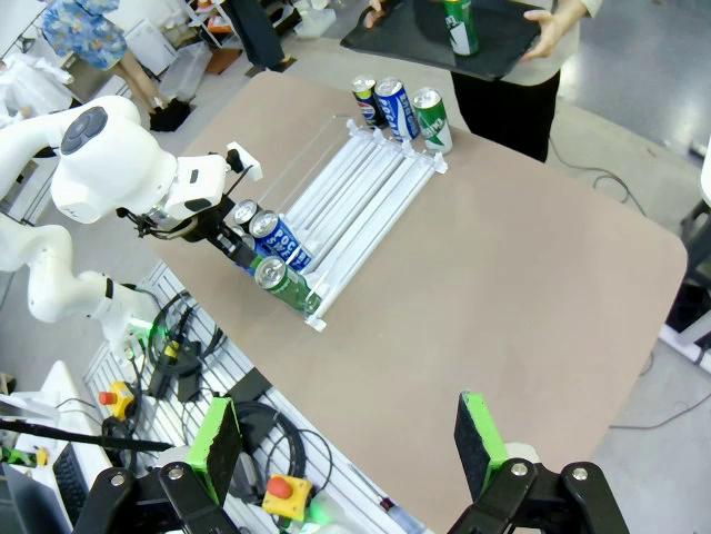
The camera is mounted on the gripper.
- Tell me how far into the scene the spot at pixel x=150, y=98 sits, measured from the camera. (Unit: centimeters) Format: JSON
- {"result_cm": 266.3}
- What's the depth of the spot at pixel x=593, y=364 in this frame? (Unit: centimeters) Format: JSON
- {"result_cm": 50.8}
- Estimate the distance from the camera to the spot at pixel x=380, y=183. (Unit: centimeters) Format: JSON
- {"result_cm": 75.4}
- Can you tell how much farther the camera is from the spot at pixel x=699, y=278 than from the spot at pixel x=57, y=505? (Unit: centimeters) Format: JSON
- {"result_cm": 30.1}
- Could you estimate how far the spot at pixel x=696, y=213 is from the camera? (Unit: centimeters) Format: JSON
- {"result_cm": 120.6}
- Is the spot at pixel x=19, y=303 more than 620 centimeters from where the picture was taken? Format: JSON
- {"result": false}
